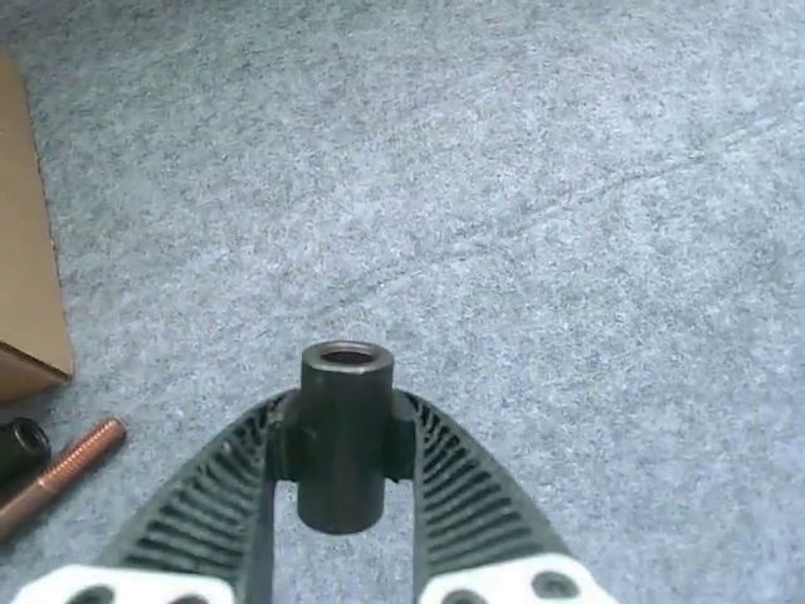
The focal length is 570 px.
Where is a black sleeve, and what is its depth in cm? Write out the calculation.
Position in the image: (342, 471)
Endpoints: (331, 532), (343, 341)
Apparent size = sqrt((343 - 331)**2 + (532 - 341)**2) = 191 px
True size ~ 3.8 cm
Depth = focal length * true size / apparent size = 570 * 3.8 / 191 = 11.3 cm
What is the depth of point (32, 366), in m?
0.190
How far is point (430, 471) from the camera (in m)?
0.100
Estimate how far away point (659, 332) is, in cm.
19.1
